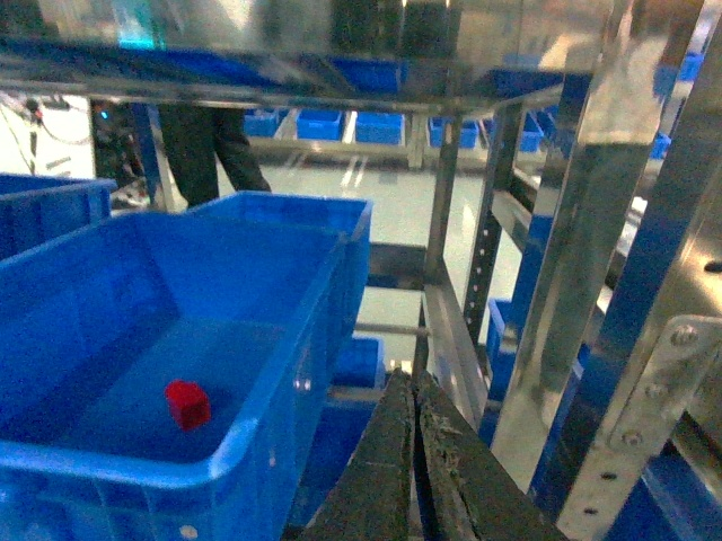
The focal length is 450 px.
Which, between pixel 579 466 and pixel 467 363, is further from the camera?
pixel 467 363

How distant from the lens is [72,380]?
543mm

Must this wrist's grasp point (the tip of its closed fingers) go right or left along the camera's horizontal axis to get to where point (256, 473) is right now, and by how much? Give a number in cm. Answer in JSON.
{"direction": "left", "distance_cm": 7.8}

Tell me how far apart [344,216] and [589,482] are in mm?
796

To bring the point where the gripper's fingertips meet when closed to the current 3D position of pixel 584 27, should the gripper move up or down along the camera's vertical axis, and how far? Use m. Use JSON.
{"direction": "up", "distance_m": 0.127}

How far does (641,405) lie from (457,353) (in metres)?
0.38

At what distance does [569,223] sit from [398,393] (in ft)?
0.61

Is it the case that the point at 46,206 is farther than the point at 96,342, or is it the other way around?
the point at 46,206

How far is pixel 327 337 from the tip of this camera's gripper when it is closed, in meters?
0.41

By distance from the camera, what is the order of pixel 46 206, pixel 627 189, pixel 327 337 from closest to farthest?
pixel 627 189 < pixel 327 337 < pixel 46 206

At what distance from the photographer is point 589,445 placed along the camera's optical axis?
1.172 feet

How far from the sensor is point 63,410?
1.629ft

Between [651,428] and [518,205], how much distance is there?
0.54m

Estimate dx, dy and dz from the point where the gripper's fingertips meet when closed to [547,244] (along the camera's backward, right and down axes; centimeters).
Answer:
(-14.2, 8.9, -4.3)

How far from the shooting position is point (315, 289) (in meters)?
0.44

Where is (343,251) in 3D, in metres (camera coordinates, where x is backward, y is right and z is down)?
(-0.568, -0.028, -0.037)

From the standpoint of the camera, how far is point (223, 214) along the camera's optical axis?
98.2cm

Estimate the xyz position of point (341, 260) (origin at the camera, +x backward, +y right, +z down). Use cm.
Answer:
(-54.8, -3.0, -2.4)

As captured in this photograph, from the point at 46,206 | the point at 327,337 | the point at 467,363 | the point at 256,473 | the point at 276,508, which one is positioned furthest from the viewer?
the point at 46,206

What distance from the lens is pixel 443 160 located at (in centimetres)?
96.2

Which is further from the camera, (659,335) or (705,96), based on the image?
(659,335)

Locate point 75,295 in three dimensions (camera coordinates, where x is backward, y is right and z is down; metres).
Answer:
(-0.545, -0.351, 0.018)

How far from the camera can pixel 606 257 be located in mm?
247

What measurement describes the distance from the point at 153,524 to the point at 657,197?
351 millimetres

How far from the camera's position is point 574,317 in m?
0.26

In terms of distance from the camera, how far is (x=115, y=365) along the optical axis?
0.57m

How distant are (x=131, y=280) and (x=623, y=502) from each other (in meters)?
0.65
